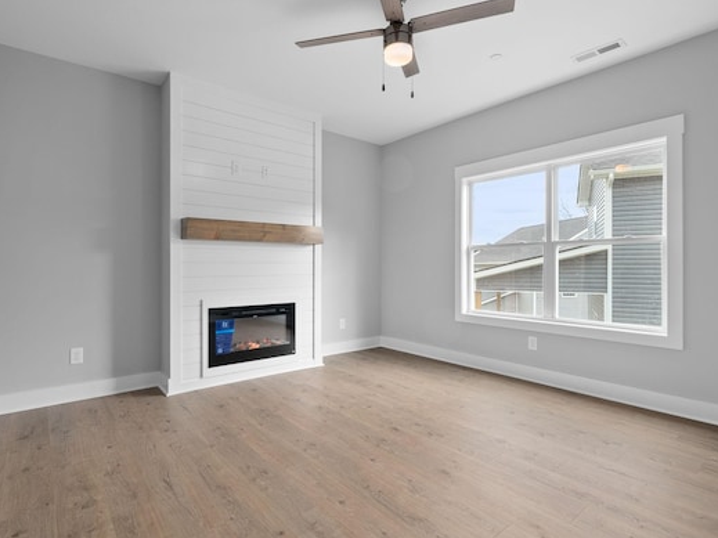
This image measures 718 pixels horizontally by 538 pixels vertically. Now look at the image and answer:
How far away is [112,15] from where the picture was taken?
2.73 m

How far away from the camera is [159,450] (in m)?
2.54

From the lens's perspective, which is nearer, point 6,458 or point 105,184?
point 6,458

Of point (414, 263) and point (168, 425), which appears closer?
point (168, 425)

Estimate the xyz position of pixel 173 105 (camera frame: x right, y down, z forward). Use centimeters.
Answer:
(-166, -146, 356)

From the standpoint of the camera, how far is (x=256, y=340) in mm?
4172

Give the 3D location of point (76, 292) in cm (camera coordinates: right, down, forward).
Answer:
(-240, 20, 340)

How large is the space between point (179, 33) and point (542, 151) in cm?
332

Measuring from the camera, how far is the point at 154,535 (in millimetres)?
1751

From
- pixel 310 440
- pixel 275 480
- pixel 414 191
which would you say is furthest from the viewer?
pixel 414 191

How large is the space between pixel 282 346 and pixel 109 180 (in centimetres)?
229

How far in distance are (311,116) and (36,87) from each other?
8.13 feet

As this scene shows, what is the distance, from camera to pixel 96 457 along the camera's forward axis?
244cm

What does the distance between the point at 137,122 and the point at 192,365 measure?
2.32 metres

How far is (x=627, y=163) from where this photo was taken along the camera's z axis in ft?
11.6

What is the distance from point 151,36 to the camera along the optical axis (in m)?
2.98

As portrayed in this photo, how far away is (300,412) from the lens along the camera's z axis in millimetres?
3199

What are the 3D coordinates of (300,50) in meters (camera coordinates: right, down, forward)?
(-0.47, -1.74, 3.20)

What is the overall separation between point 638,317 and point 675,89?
1806 millimetres

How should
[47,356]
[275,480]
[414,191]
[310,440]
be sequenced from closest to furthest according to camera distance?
1. [275,480]
2. [310,440]
3. [47,356]
4. [414,191]

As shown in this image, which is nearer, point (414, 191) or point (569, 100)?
point (569, 100)

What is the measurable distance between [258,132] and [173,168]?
97 centimetres

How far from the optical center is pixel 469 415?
3173 mm
